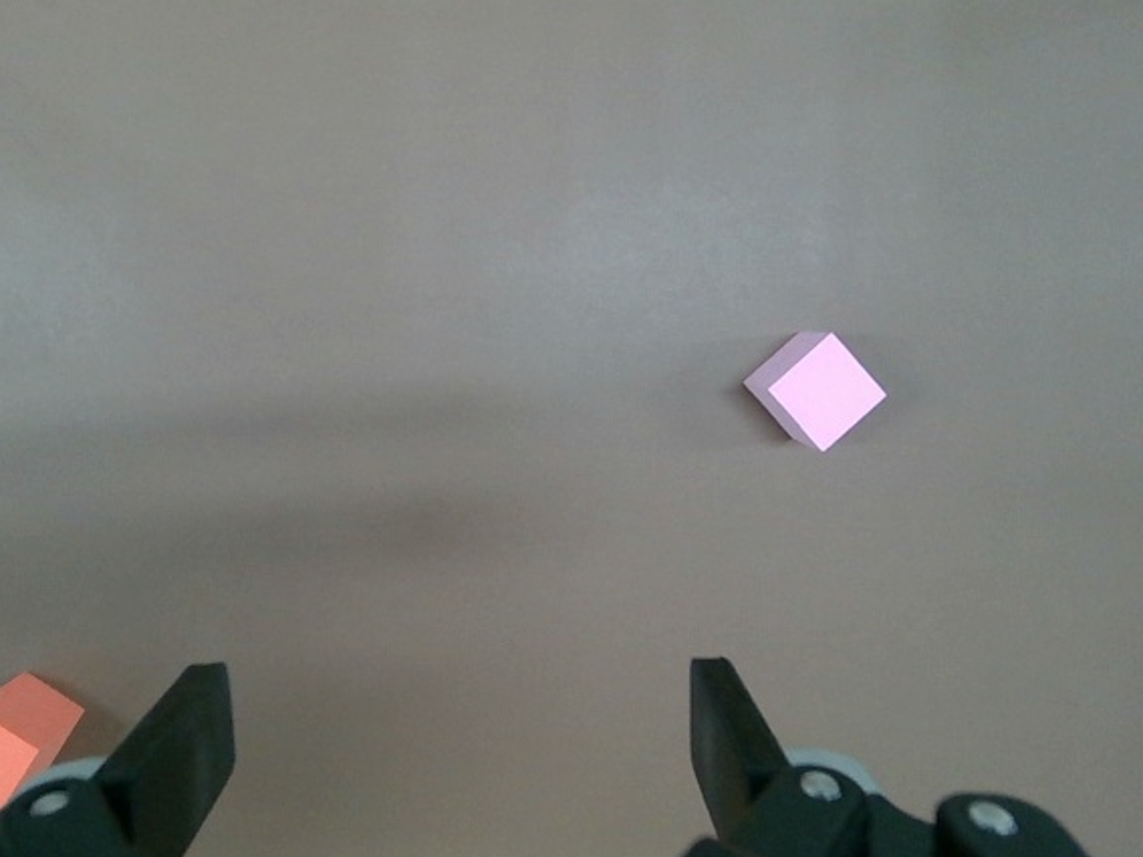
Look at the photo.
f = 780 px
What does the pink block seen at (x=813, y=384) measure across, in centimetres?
Around 6.6 cm across.
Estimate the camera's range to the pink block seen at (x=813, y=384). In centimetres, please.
Estimated at 53.5 cm.
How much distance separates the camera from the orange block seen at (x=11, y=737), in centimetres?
It's about 57.3 cm away.
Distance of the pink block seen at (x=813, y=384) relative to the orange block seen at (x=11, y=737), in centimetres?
63.7 cm or so.
